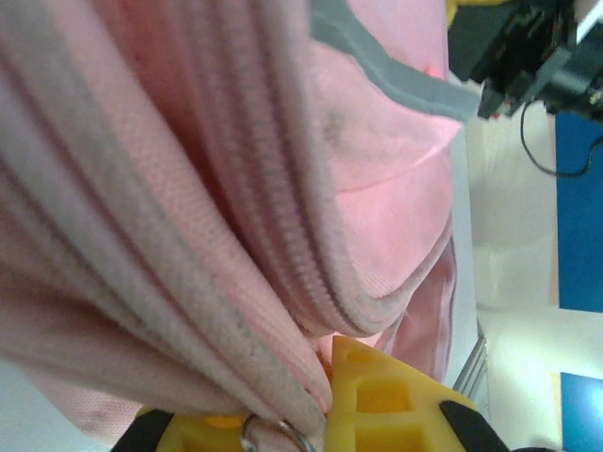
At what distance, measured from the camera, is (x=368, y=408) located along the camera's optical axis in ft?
0.22

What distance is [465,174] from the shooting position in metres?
0.63

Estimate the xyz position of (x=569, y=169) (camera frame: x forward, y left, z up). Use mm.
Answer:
(605, -441, 91)

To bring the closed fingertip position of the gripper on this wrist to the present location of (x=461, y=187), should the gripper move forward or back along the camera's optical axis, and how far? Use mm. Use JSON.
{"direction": "forward", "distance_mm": 522}

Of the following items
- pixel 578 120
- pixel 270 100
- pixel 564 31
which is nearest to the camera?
pixel 270 100

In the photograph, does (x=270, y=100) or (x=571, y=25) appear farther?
(x=571, y=25)

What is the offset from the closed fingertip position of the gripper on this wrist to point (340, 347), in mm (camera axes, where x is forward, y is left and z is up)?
(-13, -7, 8)

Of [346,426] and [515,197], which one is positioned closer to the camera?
[346,426]

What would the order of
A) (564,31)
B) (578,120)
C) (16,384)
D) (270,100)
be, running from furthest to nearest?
(578,120) → (564,31) → (16,384) → (270,100)

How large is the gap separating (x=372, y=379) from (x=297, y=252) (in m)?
0.03

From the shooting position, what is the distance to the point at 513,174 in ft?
2.14

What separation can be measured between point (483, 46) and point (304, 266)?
263mm

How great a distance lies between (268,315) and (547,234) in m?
0.73

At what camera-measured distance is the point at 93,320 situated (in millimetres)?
64

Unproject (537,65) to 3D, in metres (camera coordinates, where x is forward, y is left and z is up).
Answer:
(0.235, -0.151, 0.102)

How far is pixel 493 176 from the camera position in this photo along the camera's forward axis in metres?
0.67

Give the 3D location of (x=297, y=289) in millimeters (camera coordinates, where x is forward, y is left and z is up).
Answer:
(68, 1, -12)

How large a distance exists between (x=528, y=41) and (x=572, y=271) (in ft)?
1.78

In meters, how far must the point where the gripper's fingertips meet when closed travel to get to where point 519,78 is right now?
0.24

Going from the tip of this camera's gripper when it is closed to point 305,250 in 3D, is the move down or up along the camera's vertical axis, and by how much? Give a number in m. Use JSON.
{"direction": "up", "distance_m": 0.030}

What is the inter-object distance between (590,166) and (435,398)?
0.70 meters

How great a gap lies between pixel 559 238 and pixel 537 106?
0.23 meters

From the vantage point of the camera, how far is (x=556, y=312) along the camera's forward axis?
0.66m

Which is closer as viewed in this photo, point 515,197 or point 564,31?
point 564,31

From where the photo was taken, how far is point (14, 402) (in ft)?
0.43

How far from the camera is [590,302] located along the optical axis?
630 mm

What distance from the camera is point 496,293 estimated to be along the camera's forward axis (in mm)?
715
